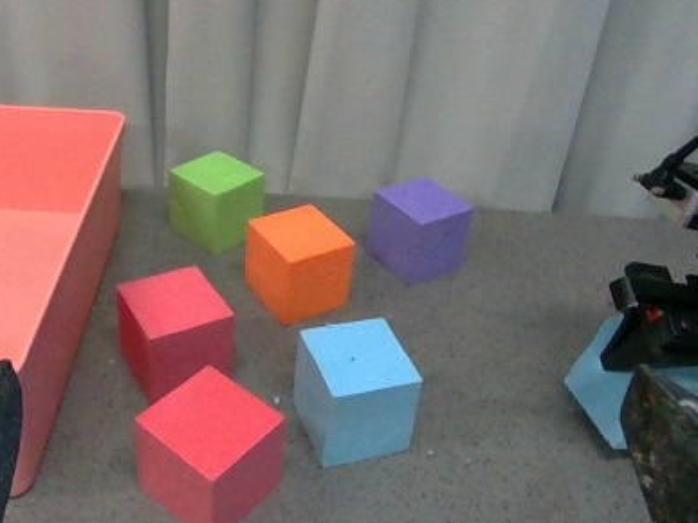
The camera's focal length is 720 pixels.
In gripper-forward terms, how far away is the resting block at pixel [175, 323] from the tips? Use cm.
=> 29 centimeters ahead.
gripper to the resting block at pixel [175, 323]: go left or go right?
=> Left!
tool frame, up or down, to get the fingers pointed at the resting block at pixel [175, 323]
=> Move the gripper down.
